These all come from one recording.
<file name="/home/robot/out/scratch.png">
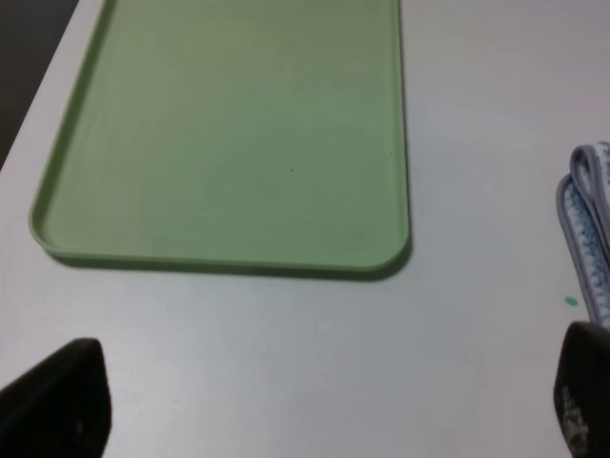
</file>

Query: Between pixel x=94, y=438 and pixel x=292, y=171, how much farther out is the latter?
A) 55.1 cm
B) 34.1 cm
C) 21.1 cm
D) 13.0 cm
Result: B
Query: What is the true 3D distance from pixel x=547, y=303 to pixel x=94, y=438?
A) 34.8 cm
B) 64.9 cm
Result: A
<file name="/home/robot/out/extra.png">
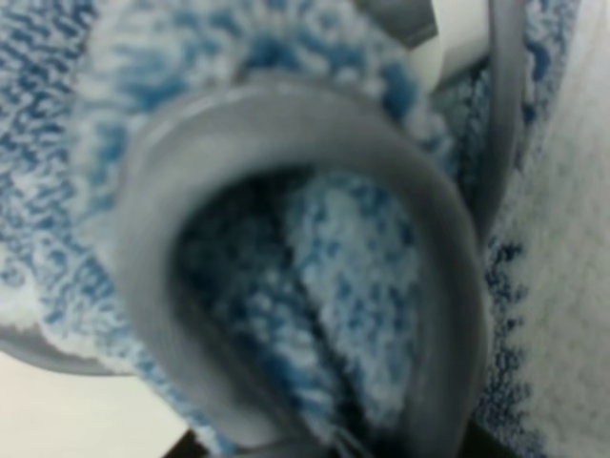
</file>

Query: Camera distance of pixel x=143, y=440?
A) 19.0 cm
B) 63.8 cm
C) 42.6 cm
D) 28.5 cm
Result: A
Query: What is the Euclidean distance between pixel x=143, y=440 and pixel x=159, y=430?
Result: 0.6 cm
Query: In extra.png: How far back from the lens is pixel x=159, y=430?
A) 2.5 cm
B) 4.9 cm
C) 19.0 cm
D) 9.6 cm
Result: C
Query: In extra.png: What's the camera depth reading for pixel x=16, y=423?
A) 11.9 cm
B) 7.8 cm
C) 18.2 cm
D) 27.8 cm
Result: C
